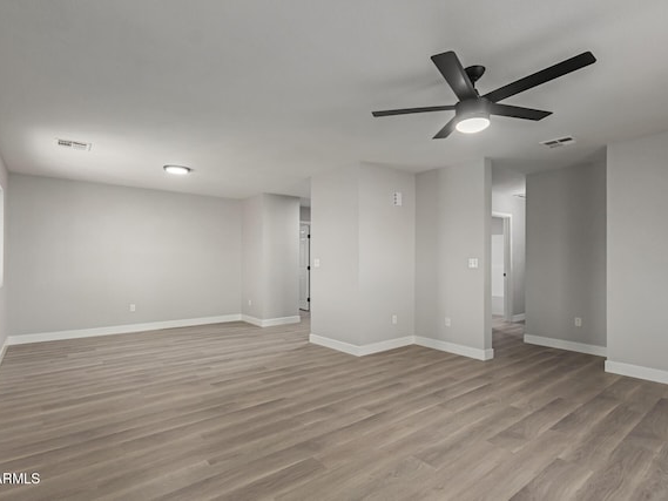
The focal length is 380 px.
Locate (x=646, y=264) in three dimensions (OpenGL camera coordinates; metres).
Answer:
(3.14, -0.14, -3.85)

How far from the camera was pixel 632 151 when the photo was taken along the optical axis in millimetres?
3958

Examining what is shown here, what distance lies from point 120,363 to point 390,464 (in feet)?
12.0

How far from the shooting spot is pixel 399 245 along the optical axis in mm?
5375

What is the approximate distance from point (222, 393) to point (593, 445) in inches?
114

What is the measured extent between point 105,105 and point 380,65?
2.26 meters

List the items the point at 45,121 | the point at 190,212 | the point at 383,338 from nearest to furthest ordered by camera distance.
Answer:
the point at 45,121, the point at 383,338, the point at 190,212

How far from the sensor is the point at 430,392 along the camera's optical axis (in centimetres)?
352

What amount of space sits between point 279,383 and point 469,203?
3208mm

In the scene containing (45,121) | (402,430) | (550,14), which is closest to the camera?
(550,14)

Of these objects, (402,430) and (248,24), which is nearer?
(248,24)

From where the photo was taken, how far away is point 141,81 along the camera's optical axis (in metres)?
2.68

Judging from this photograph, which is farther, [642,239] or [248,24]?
[642,239]

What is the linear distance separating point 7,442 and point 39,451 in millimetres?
314

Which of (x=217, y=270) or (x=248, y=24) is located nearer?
(x=248, y=24)

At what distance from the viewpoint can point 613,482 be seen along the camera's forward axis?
2.11 metres

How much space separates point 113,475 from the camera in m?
2.16

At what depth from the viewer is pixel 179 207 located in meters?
7.05

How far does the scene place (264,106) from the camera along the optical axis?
122 inches

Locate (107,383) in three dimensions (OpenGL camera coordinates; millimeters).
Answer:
(-2274, -1331, -3808)

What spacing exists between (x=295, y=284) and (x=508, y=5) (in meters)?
6.12

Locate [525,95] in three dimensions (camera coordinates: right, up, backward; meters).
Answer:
(1.46, 1.18, -2.91)

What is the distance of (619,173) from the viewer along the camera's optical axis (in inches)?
159
